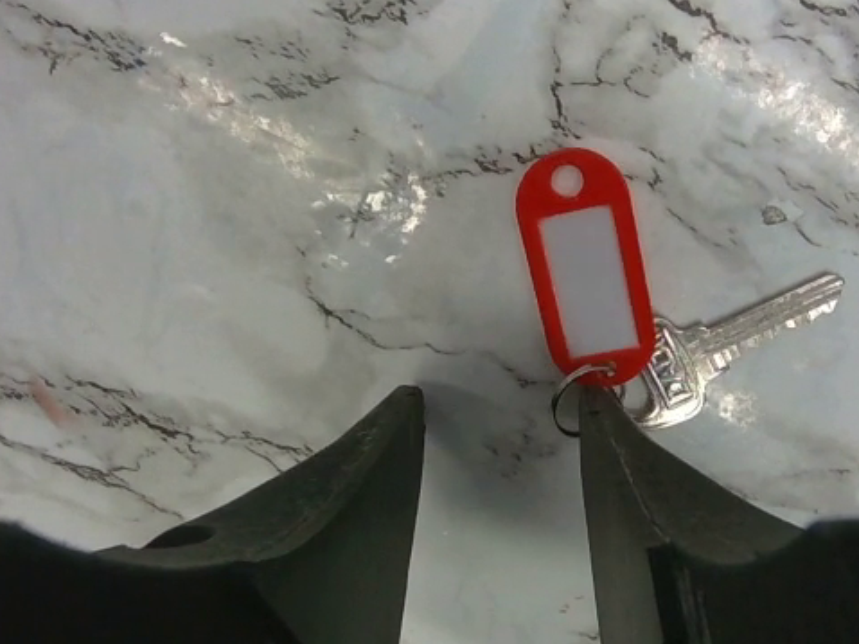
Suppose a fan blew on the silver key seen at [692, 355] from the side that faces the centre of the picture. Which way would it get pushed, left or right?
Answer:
Right.
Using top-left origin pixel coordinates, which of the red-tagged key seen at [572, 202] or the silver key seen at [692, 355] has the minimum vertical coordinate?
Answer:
The red-tagged key.
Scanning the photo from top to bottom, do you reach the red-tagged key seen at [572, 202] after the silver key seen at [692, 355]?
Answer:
No.
